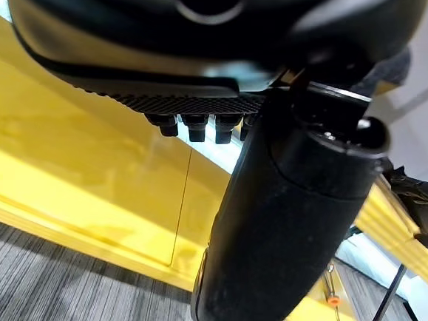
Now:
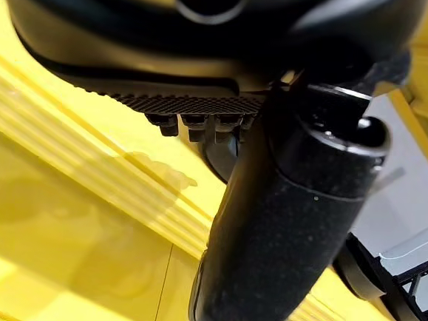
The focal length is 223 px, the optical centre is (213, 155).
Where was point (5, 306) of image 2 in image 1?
[38, 199]
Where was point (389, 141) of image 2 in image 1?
on the gripper
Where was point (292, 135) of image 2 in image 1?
on the gripper
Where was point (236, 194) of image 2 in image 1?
on the gripper
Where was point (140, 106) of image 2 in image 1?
on the gripper
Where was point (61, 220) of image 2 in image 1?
[84, 134]
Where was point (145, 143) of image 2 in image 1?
out of view
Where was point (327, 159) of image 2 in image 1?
on the gripper
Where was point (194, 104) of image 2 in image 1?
on the gripper
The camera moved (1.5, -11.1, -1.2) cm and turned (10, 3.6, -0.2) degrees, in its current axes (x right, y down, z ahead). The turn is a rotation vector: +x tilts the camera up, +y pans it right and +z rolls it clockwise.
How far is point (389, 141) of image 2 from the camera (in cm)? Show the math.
In image 1: it moves with the camera, so can't triangulate
Estimated depth: about 6.2 cm
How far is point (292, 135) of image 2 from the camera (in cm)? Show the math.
In image 1: it moves with the camera, so can't triangulate
Estimated depth: about 6.2 cm
